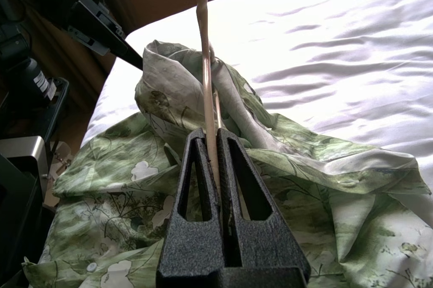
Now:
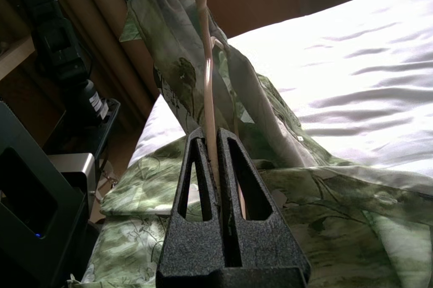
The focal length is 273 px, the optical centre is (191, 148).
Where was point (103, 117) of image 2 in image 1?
[50, 97]
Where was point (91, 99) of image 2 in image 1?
[35, 79]
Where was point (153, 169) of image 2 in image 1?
[104, 149]
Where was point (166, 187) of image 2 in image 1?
[117, 165]
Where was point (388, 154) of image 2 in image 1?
[316, 124]
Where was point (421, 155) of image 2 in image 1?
[341, 124]
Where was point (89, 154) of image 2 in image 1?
[38, 137]
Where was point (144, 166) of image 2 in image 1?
[95, 146]
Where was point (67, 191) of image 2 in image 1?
[16, 176]
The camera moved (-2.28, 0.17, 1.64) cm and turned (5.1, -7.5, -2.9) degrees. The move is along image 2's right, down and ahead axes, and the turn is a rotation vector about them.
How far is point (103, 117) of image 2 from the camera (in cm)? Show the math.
Same point in image 1: (50, 97)
Lens distortion: small
With the camera's turn undone = (50, 97) rotated by (-5.1, 7.5, 2.9) degrees = (96, 118)
Shift in x = 96 − 103 = -7 px, too small to triangulate
Estimated depth ≈ 68.1 cm
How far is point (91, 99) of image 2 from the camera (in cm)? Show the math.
Same point in image 1: (35, 79)
Lens distortion: small
With the camera's turn undone = (35, 79) rotated by (-5.1, 7.5, 2.9) degrees = (84, 101)
Shift in x = 84 − 91 = -7 px, too small to triangulate
Estimated depth ≈ 64.5 cm
